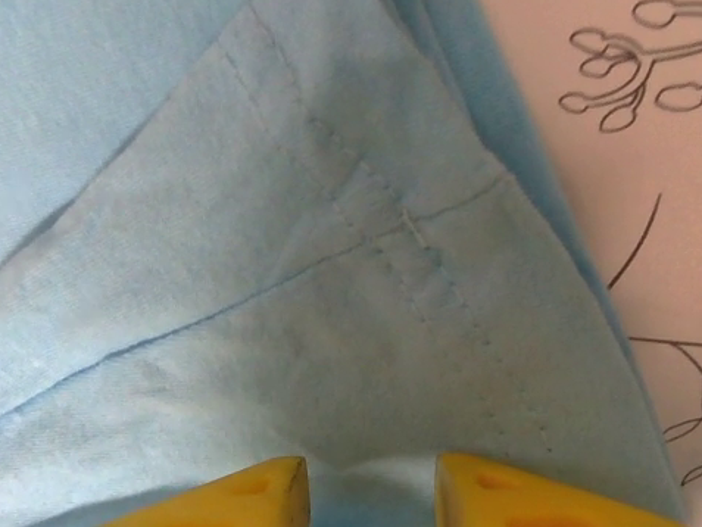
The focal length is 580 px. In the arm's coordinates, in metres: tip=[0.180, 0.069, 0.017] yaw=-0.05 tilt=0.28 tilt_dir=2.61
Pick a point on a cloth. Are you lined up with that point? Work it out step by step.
Cloth: pixel (508, 292)
Where the gripper would land: (378, 463)
Offset right in the picture ~ 0.020 m
Offset up in the picture ~ 0.031 m
Picture right, in the arm's axes = (cos(yaw), sin(yaw)) = (cos(-0.05), sin(-0.05)) = (0.999, -0.050)
Picture up, in the arm's axes = (-sin(yaw), cos(yaw)) = (0.050, 0.999)
Move = offset right * picture right + offset up * picture up = 0.020 * (0.999, -0.050) + 0.031 * (0.050, 0.999) = (0.022, 0.030) m
Target = tip + move = (0.180, 0.069) + (0.022, 0.030) = (0.202, 0.099) m
Distance to move = sqrt(0.022**2 + 0.030**2) = 0.037 m
Lined up (within 0.02 m)? 0.037 >= 0.02, so no
